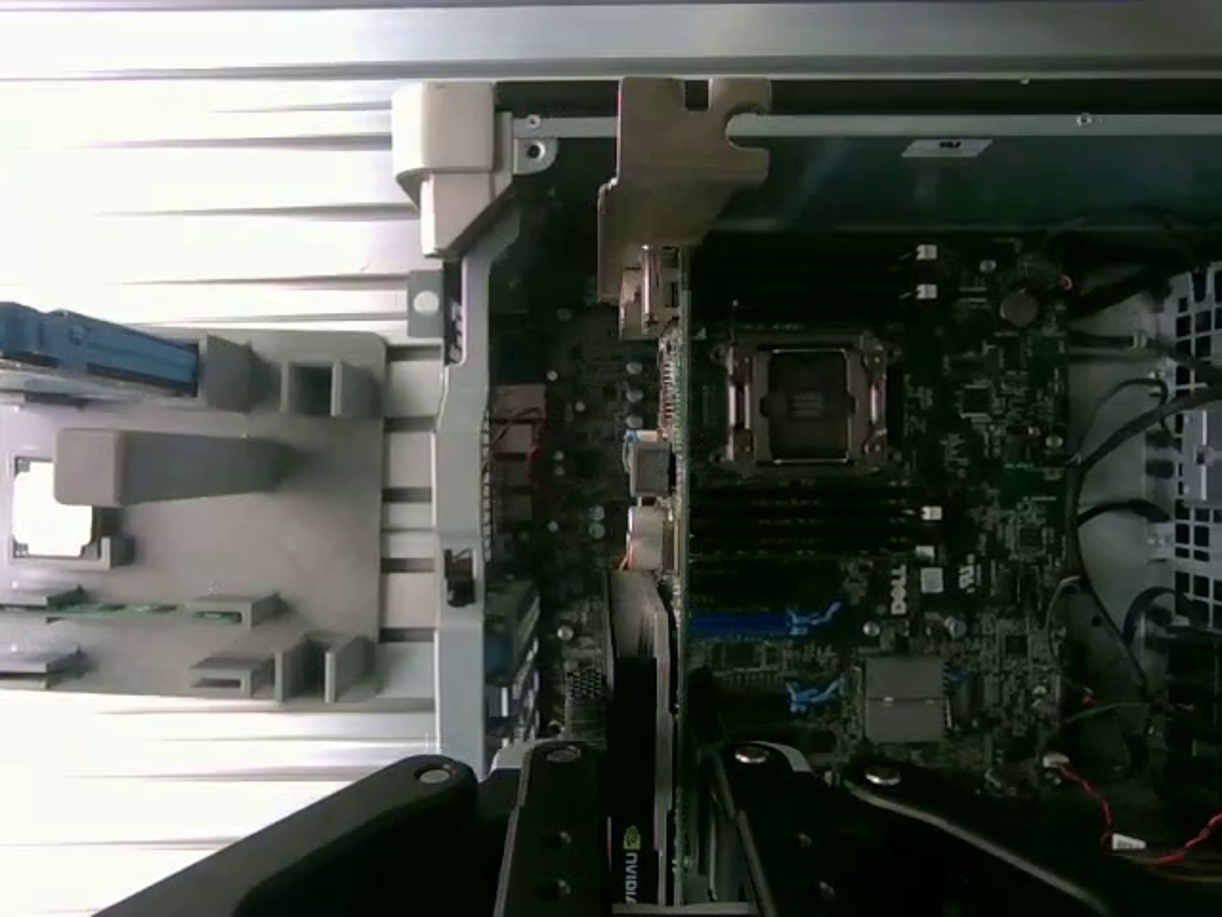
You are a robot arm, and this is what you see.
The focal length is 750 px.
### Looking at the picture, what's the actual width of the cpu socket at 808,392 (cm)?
roughly 8.3 centimeters

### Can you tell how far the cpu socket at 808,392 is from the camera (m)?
roughly 0.400 meters

